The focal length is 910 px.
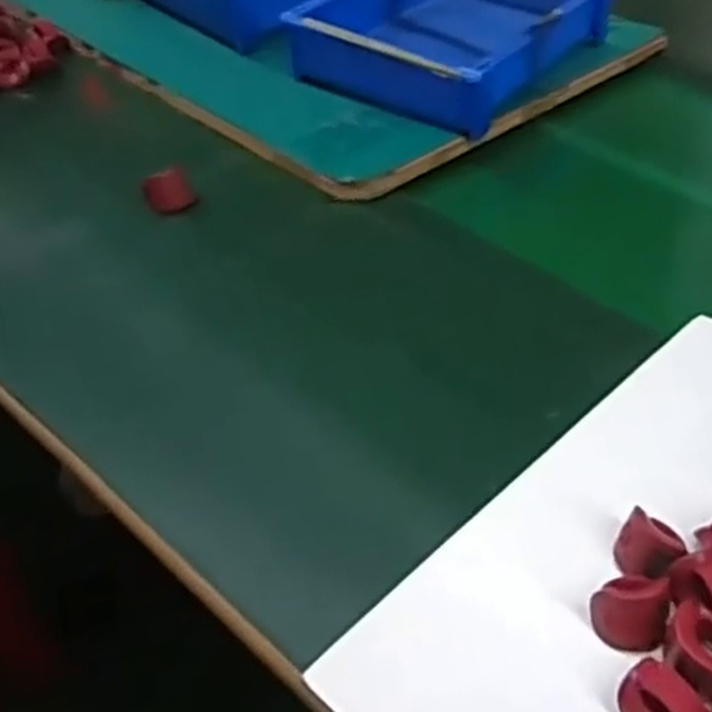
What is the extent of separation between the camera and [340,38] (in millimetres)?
786

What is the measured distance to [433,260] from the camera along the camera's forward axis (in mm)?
668

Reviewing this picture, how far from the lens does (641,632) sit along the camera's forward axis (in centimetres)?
43.6

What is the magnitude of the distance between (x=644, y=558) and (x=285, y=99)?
0.550 metres

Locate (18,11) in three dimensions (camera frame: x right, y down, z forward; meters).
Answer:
(-0.340, -0.358, 0.964)

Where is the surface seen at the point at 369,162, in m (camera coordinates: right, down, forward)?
(0.015, -0.163, 0.750)

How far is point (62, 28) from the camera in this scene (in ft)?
3.150

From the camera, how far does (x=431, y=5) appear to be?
3.195 ft

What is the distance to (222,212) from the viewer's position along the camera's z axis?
720 millimetres

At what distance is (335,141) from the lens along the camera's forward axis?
0.783 m

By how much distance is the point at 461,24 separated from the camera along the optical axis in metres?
0.981

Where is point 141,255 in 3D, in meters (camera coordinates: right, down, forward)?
(-0.152, -0.077, 0.686)

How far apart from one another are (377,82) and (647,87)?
335 mm

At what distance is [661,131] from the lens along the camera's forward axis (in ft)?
3.164
